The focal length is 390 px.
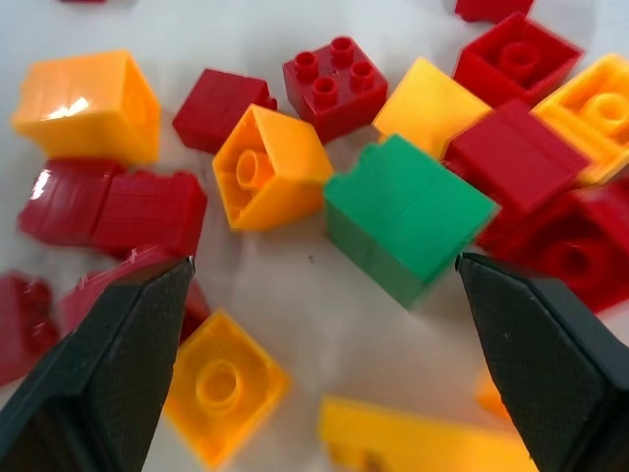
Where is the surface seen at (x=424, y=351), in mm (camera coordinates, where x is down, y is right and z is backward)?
(35, 35, -117)

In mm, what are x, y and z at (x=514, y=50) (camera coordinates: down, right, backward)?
(-67, 75, -139)

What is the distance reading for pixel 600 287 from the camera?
0.10 metres

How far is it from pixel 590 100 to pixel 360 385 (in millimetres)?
118

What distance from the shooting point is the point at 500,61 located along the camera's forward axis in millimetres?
139

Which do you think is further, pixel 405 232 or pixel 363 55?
pixel 363 55

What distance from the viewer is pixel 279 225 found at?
137 mm

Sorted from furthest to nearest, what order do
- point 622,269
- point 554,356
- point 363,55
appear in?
point 363,55 → point 622,269 → point 554,356

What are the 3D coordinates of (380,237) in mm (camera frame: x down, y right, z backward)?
(0, 19, -102)

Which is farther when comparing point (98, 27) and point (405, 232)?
point (98, 27)

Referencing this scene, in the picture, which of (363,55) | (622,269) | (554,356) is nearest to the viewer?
(554,356)

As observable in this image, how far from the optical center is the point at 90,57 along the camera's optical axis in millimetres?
132

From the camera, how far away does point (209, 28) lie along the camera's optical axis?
0.574 feet

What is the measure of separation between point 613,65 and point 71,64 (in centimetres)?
18.2

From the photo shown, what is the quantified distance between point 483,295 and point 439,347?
34 millimetres

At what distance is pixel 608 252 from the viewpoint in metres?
0.10

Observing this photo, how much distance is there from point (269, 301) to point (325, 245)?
1.06 inches

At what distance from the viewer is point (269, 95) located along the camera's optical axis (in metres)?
0.15

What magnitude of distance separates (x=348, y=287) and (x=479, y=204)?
4.8 cm

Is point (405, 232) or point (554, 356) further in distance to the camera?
point (405, 232)

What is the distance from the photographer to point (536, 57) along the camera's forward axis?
0.14m

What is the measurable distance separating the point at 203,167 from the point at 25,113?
0.06m

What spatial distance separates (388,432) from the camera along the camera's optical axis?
92 mm
